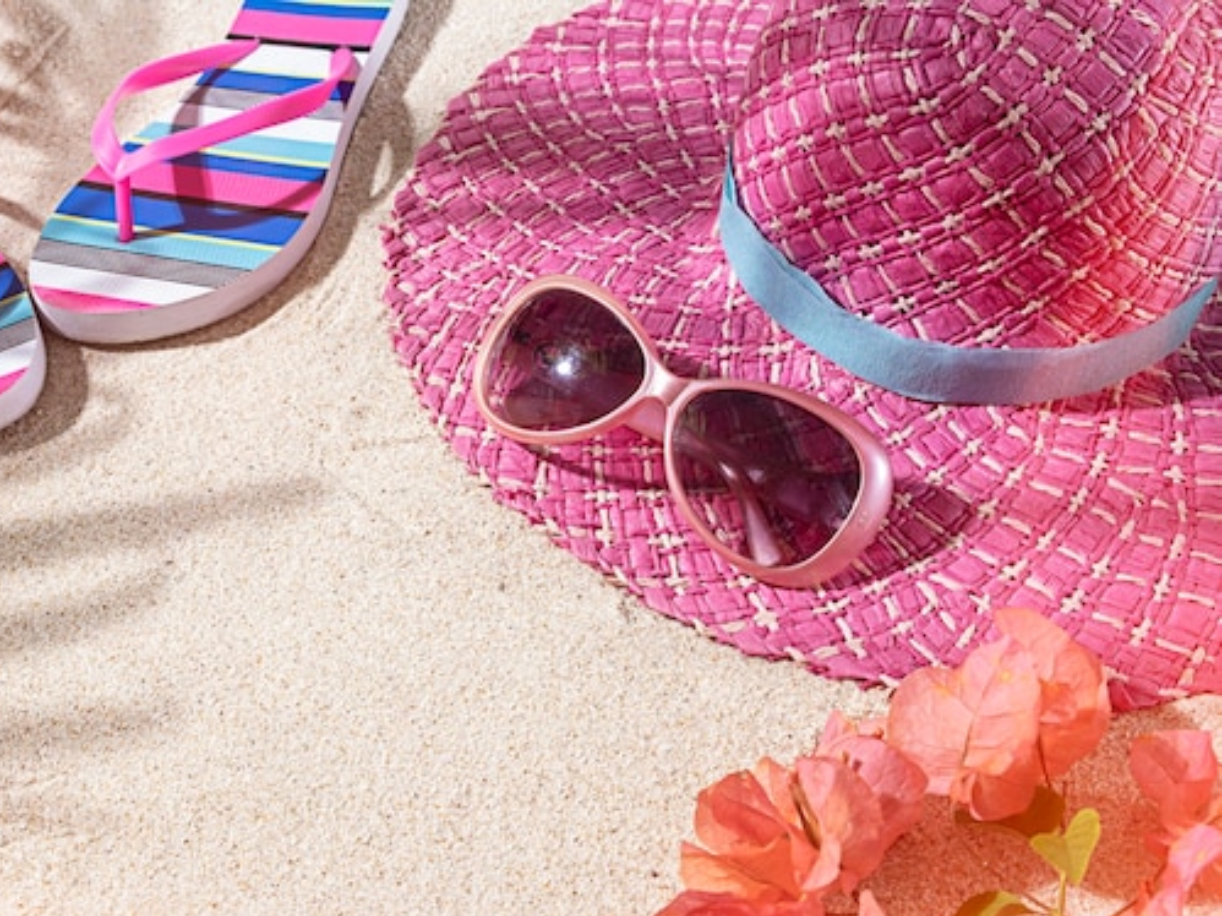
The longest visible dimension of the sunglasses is 5.6 inches.
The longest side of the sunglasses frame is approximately 5.5 inches.
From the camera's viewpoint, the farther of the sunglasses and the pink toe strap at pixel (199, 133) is the pink toe strap.
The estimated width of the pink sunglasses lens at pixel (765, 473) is 2.5 inches.
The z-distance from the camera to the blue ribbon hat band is 30.2 inches.
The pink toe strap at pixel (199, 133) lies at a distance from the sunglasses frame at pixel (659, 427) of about 9.3 inches.
